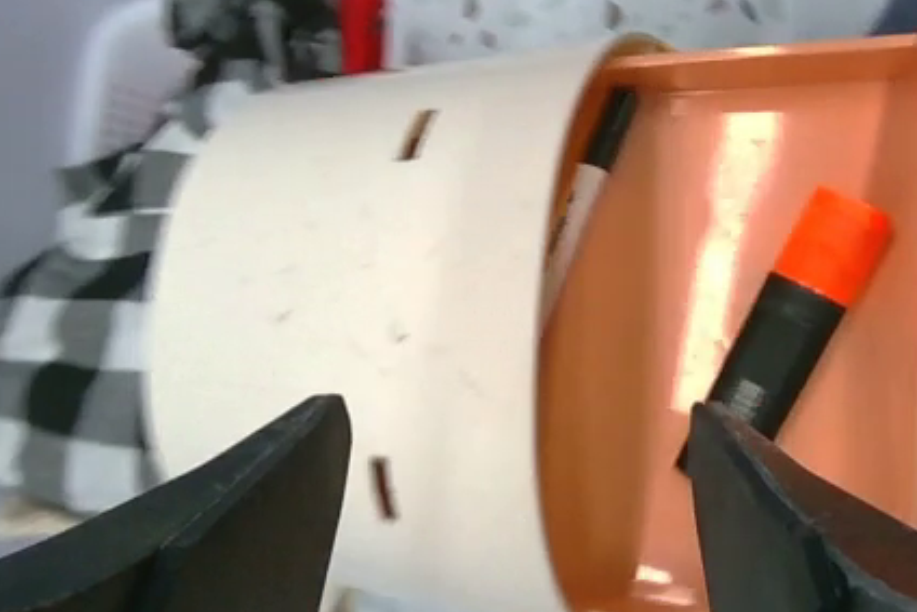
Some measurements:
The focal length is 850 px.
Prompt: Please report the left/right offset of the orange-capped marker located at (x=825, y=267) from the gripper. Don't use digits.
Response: Ninety-one millimetres right

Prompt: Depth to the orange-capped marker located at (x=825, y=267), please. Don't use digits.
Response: Two hundred sixty-four millimetres

